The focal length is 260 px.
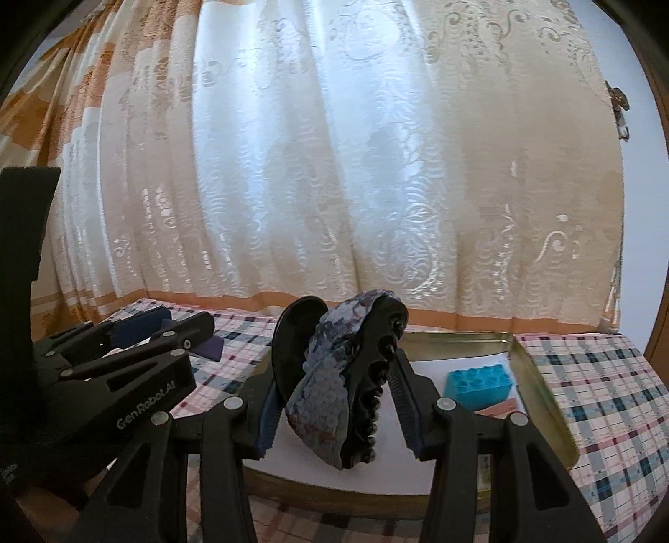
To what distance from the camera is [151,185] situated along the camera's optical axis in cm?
43.3

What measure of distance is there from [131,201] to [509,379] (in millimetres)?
807

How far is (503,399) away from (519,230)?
0.731 feet

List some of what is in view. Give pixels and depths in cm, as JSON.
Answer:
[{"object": "tray", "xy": [543, 401], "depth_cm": 16.5}, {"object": "pinkish bar", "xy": [497, 408], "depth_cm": 16.7}, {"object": "blue toy brick", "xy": [478, 382], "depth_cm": 20.3}, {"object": "purple block", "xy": [210, 348], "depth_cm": 16.0}]

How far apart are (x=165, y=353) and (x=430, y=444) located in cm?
10.7

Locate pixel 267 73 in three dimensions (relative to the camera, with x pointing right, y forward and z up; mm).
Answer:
(-119, 310, 366)

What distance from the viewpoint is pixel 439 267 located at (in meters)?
0.34

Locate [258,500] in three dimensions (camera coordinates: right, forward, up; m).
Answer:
(-0.064, 0.147, -0.171)

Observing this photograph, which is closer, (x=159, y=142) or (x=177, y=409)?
(x=177, y=409)

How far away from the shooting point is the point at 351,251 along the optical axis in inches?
15.03

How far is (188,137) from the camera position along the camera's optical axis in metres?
0.36

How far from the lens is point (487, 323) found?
351 mm

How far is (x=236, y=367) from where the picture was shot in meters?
0.32

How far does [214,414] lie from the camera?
66 millimetres

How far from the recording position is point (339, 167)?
0.34 m

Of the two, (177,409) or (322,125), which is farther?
(322,125)

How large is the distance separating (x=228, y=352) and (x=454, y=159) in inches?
16.48

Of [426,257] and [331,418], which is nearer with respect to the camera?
[331,418]
